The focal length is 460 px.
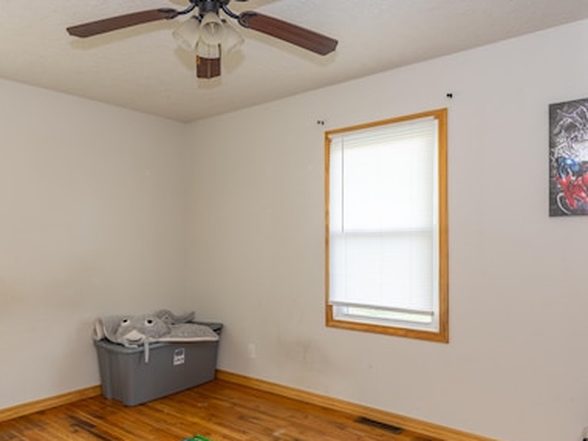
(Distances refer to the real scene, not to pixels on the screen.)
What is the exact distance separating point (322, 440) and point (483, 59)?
2621 mm

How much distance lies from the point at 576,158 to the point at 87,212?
3.65 meters

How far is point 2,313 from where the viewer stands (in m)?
3.52

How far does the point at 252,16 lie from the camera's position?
1.94m

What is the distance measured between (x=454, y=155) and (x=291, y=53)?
1228 millimetres

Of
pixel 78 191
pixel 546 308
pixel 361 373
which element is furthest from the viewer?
pixel 78 191

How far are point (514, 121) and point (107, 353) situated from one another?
3.44m

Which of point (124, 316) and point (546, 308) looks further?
point (124, 316)

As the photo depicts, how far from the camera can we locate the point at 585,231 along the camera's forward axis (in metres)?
2.43

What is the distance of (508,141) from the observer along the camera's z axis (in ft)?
8.91

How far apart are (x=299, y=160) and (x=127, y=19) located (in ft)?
6.65

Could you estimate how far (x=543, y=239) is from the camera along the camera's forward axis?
2.57m

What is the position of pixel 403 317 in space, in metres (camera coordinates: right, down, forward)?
(0.78, 0.69, 3.20)

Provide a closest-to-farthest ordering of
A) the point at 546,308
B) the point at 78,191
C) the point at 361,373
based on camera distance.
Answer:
1. the point at 546,308
2. the point at 361,373
3. the point at 78,191

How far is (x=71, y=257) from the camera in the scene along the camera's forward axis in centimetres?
391

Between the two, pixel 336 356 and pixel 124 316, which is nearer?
pixel 336 356

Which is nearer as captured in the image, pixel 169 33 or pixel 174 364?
pixel 169 33

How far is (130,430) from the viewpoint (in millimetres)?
3199

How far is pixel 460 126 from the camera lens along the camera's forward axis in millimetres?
2914

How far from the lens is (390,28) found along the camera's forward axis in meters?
2.63

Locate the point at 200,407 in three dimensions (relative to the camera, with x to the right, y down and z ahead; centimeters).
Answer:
(-72, 146, 361)

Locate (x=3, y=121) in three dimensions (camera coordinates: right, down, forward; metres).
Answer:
(-2.14, -0.73, 3.58)

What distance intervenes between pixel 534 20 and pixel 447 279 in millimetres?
1569
